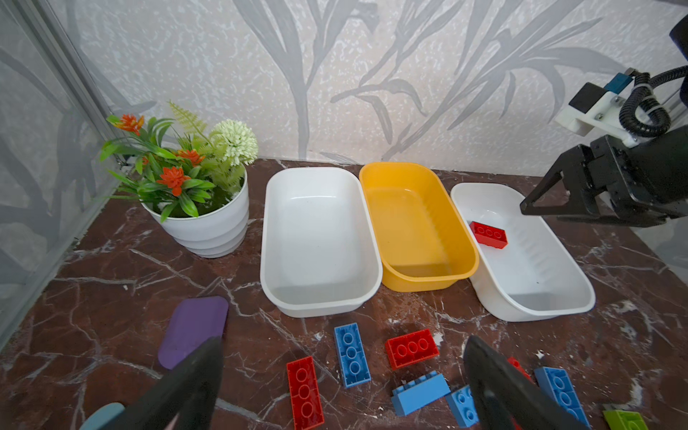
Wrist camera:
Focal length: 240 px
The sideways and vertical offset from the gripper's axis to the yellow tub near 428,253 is 6.4 inches to the right and 6.7 inches down.
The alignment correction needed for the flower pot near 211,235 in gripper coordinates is 6.8 inches to the left and 3.2 inches down.
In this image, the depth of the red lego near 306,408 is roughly 10.7 inches.
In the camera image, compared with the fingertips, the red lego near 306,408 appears lower.
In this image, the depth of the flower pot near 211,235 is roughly 12.8 inches.
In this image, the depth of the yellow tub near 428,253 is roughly 17.4 inches.
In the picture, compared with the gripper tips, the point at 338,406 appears lower.
